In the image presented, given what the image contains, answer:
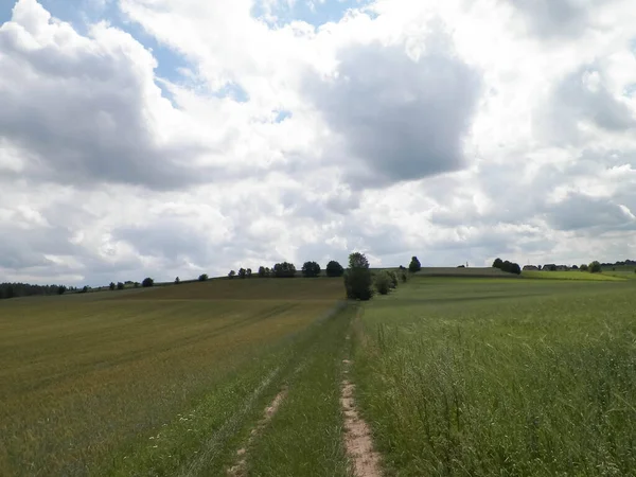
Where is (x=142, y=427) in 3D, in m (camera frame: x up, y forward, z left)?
(-4.48, 11.62, 4.15)

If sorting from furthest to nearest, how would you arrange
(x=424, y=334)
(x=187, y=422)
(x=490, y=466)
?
(x=424, y=334) > (x=187, y=422) > (x=490, y=466)

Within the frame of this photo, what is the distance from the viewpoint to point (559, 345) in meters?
9.01

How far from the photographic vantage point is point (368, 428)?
10367mm

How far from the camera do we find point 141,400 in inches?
586

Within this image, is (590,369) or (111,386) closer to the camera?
(590,369)

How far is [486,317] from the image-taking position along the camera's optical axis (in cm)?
2300

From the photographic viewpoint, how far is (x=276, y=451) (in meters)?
8.91

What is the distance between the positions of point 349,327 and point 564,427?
32.6 meters

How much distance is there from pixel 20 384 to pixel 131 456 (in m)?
13.2

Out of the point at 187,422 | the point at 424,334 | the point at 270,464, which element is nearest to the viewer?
the point at 270,464

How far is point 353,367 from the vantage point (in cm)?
1848

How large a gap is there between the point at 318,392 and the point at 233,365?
24.4 feet

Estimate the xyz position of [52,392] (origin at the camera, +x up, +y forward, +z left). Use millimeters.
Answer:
(-5498, 17516, 9466)

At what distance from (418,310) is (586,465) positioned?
123 feet

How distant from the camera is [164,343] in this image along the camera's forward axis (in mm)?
32312

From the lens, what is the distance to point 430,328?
19.1m

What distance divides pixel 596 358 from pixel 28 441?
1179 centimetres

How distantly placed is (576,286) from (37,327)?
235ft

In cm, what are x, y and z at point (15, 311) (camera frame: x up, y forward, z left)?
(-1175, 7950, 4897)

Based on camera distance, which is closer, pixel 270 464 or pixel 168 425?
pixel 270 464

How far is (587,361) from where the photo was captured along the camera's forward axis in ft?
23.2
